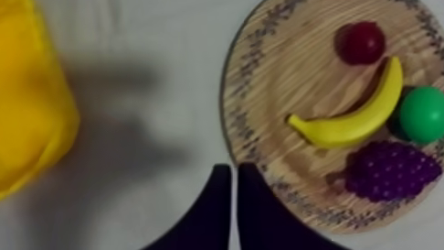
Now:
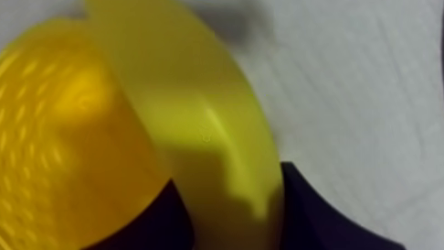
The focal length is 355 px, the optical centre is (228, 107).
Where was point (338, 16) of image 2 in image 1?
[159, 25]
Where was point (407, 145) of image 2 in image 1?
[184, 122]
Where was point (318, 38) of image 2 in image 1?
[142, 35]
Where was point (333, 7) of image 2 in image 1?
[158, 19]
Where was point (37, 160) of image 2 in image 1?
out of view
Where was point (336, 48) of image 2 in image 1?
[151, 44]
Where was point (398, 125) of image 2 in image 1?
[180, 105]
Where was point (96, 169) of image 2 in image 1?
out of view
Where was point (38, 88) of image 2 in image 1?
out of view
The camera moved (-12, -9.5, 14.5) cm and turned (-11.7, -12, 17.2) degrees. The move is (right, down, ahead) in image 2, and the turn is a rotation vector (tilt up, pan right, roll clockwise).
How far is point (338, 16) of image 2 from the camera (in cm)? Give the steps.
In image 1: (159, 25)
Lens distortion: too large to triangulate
Depth ≈ 25.3 cm
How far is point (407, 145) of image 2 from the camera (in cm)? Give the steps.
In image 1: (184, 122)
Lens distortion: too large to triangulate
Depth ≈ 26.5 cm
